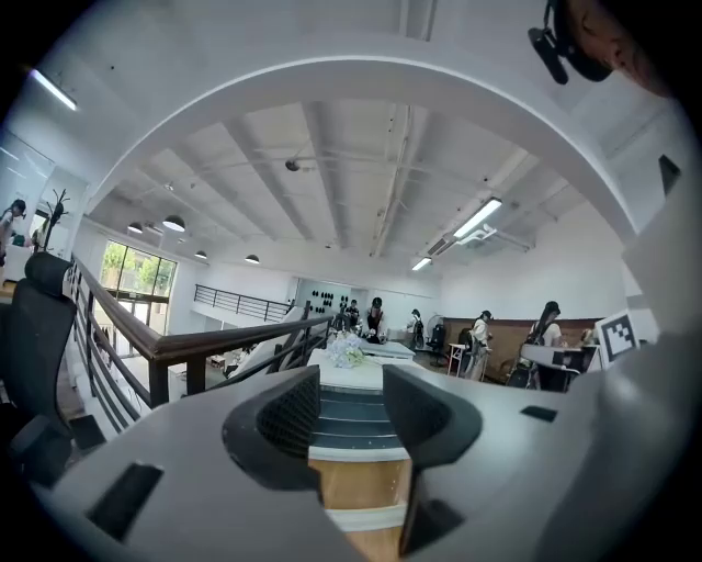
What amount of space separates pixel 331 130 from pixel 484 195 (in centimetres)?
278.5

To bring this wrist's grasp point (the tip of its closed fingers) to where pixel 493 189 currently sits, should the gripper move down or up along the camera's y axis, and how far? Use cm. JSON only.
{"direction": "up", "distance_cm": 141.5}

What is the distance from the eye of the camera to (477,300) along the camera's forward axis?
3.824m

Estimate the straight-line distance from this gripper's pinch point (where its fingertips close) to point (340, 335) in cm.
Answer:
44.1

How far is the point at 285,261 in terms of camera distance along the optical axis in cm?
612.8

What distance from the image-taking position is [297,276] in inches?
240.86

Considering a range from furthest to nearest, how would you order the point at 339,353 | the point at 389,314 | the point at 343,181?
the point at 389,314
the point at 343,181
the point at 339,353

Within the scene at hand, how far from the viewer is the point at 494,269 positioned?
10.900 ft

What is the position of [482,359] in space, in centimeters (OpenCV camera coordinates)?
(273.2, 158.1, 271.3)

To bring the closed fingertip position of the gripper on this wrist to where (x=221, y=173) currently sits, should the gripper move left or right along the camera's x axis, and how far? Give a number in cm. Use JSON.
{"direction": "left", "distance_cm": 322.5}

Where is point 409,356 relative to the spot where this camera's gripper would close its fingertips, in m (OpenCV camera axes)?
(0.814, 0.955, 1.994)

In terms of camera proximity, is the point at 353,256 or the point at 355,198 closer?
the point at 355,198

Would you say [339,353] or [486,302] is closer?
[339,353]

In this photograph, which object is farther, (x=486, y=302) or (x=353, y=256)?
(x=353, y=256)

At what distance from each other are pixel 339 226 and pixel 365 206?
1.373m

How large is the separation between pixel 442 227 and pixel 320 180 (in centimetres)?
305.8

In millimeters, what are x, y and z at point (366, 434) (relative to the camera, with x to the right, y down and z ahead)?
(50, 450, 390)

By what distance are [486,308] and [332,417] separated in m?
4.610

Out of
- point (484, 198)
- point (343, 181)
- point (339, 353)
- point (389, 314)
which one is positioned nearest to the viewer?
point (339, 353)

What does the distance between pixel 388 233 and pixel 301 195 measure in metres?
2.679

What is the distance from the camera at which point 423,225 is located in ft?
12.723

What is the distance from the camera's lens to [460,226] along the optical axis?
2.574 meters

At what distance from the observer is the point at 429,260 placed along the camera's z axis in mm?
4402

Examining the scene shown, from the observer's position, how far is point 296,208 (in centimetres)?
457.3

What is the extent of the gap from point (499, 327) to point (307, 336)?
3858 mm

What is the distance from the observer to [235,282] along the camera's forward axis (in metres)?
6.078

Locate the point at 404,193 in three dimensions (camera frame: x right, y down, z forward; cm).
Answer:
(108.3, -179.3, 299.1)
